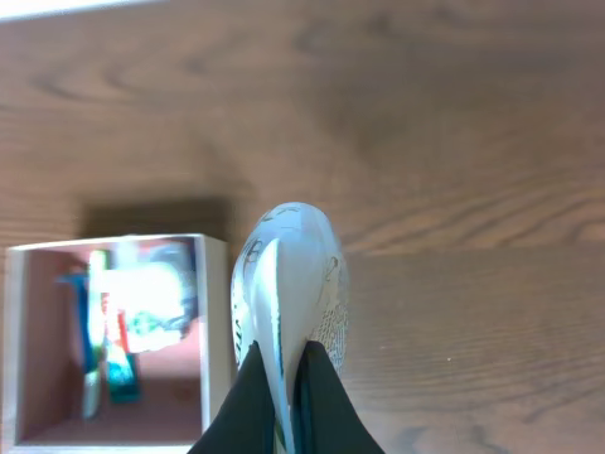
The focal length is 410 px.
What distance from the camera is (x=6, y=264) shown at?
1.590 ft

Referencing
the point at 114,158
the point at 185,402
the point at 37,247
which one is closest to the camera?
the point at 37,247

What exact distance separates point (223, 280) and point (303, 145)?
177 millimetres

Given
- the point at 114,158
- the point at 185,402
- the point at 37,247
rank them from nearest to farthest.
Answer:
1. the point at 37,247
2. the point at 185,402
3. the point at 114,158

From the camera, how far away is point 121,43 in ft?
1.65

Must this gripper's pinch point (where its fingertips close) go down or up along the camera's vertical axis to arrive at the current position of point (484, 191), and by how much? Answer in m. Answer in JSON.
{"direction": "up", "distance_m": 0.073}

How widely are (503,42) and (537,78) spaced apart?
0.184ft

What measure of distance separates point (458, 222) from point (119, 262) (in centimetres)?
38.4

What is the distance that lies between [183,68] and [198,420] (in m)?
0.40

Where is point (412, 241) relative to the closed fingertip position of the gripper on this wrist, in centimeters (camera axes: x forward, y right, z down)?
(35.5, 12.3, -1.9)

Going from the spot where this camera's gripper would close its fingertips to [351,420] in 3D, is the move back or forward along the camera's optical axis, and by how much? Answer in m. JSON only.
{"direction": "back", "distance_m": 0.034}

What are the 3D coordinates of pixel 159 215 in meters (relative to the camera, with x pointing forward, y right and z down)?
(0.476, -0.169, -0.014)

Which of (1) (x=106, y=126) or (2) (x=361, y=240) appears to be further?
(1) (x=106, y=126)

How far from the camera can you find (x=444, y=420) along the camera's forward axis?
1.397 ft

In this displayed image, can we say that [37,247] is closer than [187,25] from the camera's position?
Yes

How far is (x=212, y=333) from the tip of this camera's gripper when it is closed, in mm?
304

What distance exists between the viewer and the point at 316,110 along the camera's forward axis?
47.5 centimetres

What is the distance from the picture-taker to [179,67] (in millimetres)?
493

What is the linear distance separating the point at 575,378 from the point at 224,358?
1.171 ft

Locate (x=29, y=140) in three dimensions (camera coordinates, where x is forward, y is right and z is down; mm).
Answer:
(500, -345, -109)

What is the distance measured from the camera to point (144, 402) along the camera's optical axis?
1.472 feet

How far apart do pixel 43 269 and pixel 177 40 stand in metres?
0.31

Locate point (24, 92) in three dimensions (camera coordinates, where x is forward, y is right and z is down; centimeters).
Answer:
(50.7, -35.7, -17.2)

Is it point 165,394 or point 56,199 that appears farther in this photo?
point 56,199

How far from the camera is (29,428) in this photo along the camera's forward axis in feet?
1.27

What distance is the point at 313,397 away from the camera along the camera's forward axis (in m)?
0.07

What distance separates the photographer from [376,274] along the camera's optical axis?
17.67 inches
